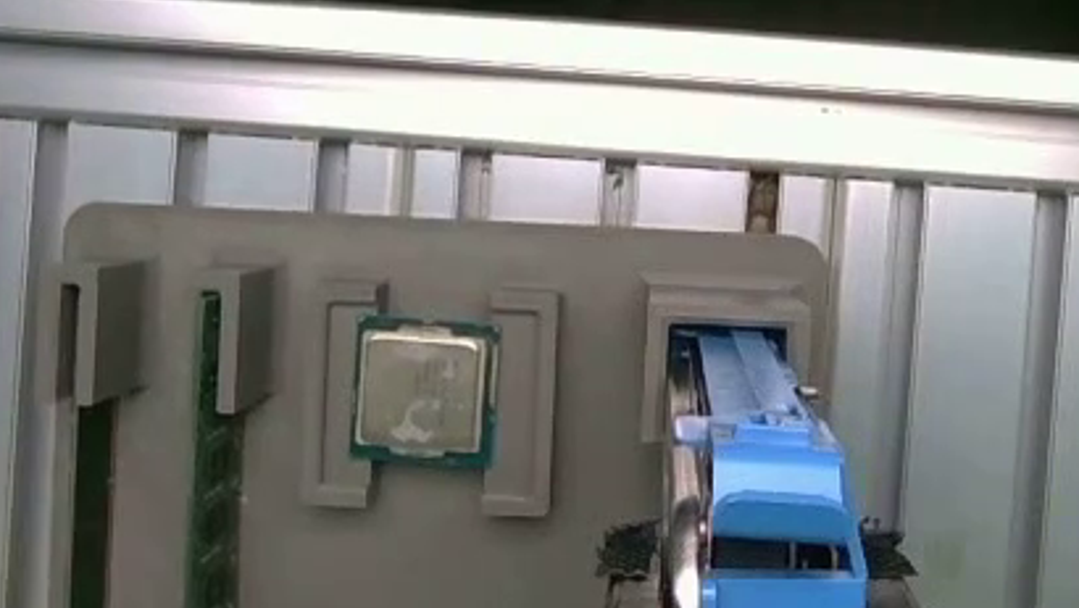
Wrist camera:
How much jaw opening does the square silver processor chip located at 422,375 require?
3.3 centimeters
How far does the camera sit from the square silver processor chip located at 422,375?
26.5 centimeters
